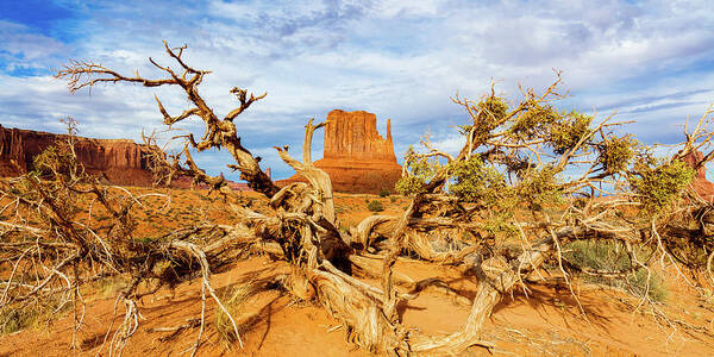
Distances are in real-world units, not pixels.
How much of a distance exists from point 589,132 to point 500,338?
13.3ft

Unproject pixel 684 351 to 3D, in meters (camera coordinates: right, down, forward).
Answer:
(6.28, 3.31, 6.78)

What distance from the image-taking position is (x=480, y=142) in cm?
693

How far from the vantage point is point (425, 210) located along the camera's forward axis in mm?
7621

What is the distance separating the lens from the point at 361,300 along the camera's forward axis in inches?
232

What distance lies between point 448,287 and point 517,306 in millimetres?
1655

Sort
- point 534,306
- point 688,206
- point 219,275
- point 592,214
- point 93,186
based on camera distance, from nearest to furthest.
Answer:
point 93,186 < point 688,206 < point 592,214 < point 534,306 < point 219,275

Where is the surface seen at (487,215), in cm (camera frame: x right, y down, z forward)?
(269, 77, 732)

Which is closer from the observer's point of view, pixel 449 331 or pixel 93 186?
pixel 93 186

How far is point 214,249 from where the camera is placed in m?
7.12

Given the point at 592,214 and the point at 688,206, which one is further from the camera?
the point at 592,214

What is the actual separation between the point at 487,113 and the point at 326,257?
4726mm

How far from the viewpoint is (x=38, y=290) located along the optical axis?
4703mm

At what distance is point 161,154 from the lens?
7117 millimetres

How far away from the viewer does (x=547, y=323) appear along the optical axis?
763cm

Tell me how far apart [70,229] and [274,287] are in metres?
4.35

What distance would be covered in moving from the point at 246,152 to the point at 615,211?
7671mm

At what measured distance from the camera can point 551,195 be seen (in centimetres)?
609

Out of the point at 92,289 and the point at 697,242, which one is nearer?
the point at 697,242

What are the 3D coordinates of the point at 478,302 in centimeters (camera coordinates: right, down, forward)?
(221, 225, 641)

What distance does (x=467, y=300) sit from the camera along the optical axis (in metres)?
8.64

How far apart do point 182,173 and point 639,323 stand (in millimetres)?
10846

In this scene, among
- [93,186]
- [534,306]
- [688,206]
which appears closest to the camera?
[93,186]
